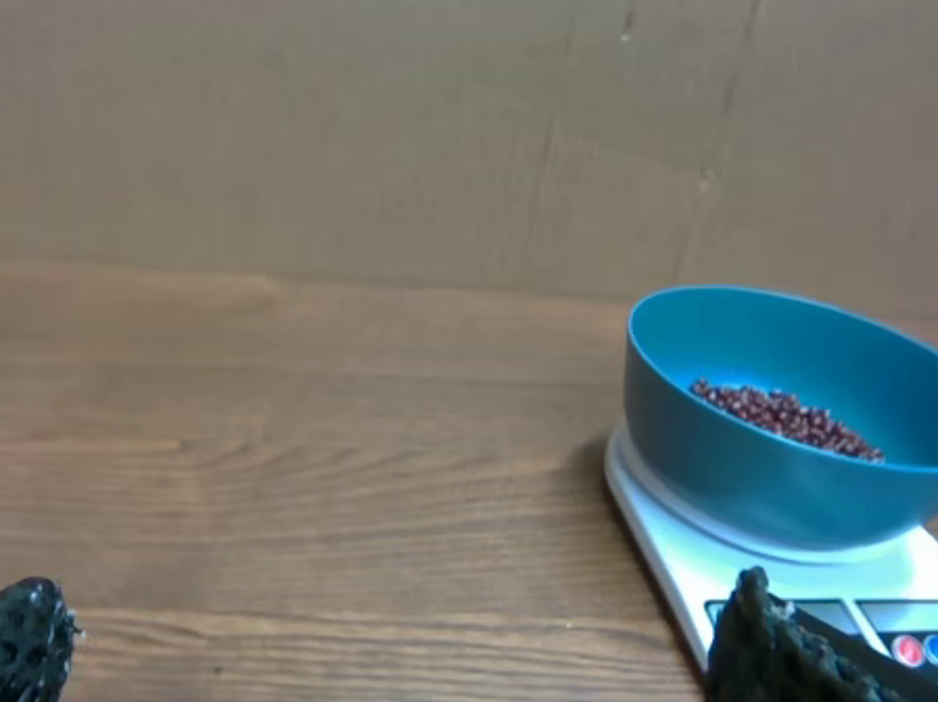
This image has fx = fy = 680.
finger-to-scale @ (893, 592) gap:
317 millimetres
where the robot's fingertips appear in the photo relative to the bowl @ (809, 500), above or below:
below
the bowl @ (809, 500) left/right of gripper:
right
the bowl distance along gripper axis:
154 millimetres
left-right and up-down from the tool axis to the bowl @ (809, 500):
167 millimetres right / 93 millimetres down
